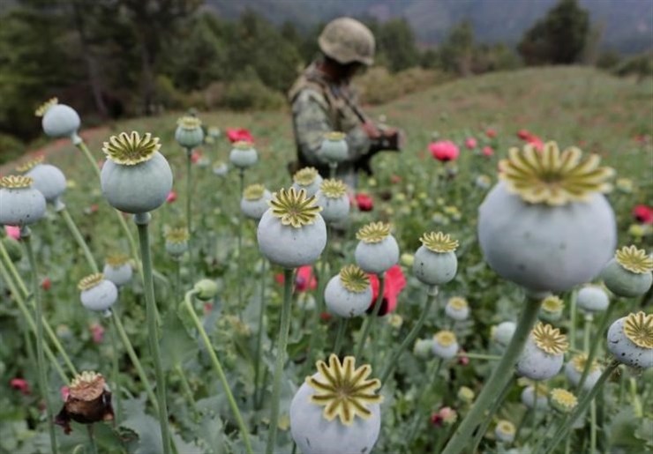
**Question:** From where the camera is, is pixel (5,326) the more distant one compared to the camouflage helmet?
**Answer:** Nope

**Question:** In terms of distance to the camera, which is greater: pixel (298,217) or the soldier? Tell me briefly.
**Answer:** My answer is the soldier.

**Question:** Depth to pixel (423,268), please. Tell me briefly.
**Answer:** Depth: 1.94 m.

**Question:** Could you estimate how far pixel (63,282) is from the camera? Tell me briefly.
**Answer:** About 3.34 m from the camera.

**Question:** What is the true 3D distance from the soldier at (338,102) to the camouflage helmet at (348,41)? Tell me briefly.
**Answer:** Straight line: 0.34 m.

